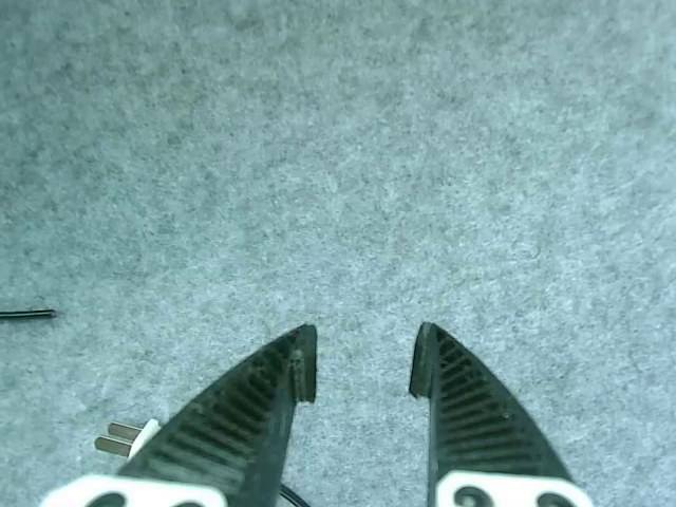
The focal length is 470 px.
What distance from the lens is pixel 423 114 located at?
193 mm

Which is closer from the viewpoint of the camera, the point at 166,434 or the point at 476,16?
the point at 166,434

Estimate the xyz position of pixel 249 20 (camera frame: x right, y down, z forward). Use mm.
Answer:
(-39, -91, 187)

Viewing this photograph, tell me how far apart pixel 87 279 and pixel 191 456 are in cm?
14.7

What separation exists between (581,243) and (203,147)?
162 millimetres

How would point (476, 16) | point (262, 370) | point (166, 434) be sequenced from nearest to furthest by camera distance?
point (166, 434) < point (262, 370) < point (476, 16)

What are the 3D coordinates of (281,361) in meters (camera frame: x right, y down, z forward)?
(-0.016, 0.025, 0.112)

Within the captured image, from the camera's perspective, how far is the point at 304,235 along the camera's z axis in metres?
0.200

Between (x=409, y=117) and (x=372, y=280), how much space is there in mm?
69

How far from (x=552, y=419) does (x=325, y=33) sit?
19.0 cm

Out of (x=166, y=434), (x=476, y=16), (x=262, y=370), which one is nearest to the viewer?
(x=166, y=434)

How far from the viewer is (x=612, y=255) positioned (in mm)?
202

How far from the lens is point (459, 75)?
191 mm

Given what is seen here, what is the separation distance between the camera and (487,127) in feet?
0.638

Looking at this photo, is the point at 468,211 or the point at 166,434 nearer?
the point at 166,434

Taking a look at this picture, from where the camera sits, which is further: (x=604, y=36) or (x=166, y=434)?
(x=604, y=36)

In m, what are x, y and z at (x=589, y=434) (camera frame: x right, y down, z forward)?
(0.107, 0.080, 0.213)

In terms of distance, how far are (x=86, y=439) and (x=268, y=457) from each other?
16.7 centimetres

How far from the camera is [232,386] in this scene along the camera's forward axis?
102 millimetres

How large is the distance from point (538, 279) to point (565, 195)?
0.120ft

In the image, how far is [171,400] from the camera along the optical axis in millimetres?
210

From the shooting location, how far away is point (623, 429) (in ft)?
0.695

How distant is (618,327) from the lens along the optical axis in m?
0.206
